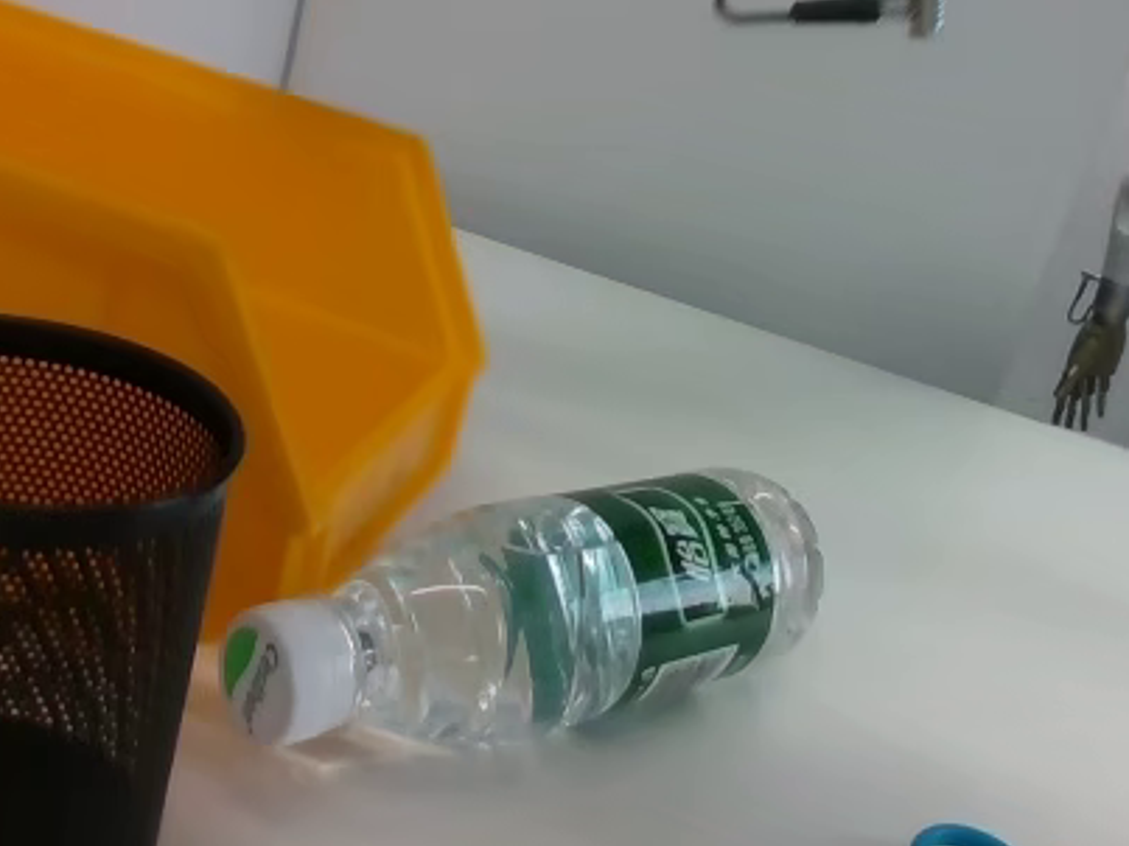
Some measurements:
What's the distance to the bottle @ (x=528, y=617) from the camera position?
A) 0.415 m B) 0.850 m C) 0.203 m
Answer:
A)
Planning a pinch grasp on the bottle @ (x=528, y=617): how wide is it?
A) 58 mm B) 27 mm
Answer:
A)
